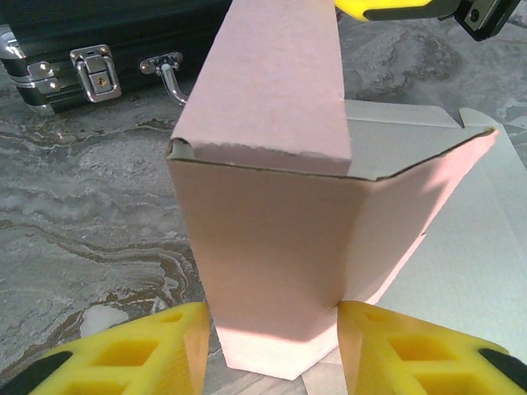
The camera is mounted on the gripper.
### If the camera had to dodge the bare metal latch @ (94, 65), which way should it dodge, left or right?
right

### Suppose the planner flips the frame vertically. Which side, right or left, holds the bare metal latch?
left

